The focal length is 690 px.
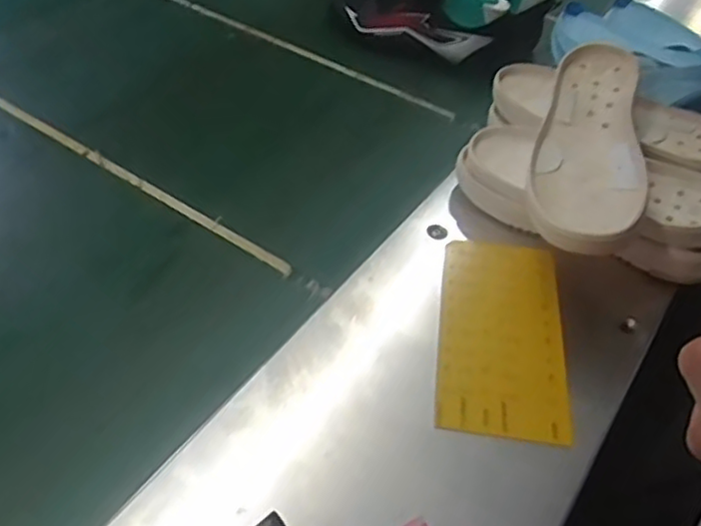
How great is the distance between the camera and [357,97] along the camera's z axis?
0.811 m

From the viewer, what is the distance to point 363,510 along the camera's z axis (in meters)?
0.450

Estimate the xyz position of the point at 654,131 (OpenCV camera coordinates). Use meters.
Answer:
(0.289, -0.125, 0.641)

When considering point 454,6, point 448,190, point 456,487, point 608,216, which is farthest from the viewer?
point 454,6

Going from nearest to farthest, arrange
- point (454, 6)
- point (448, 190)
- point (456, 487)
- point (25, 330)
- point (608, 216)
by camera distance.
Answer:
point (456, 487) < point (608, 216) < point (25, 330) < point (448, 190) < point (454, 6)

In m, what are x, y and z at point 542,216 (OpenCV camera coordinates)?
(0.153, -0.037, 0.540)

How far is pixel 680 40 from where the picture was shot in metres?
0.817

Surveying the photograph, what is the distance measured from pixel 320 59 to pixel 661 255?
0.480 metres

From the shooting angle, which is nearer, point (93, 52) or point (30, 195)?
point (30, 195)

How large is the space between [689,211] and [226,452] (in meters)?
0.421

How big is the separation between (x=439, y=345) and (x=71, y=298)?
1.084 ft

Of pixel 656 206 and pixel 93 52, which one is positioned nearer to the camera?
pixel 656 206

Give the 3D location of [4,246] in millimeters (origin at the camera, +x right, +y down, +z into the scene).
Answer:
(-322, -16, 645)

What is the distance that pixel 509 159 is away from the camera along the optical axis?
0.632m

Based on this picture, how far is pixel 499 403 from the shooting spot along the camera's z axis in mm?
505

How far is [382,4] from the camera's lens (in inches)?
34.19

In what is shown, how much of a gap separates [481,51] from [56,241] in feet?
1.780

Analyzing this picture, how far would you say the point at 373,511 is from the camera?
44.9 cm

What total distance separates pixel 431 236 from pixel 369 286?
0.274 ft

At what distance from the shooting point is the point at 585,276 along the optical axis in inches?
24.01

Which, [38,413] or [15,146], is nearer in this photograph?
[38,413]

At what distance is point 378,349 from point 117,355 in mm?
230

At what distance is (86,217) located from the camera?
2.181ft
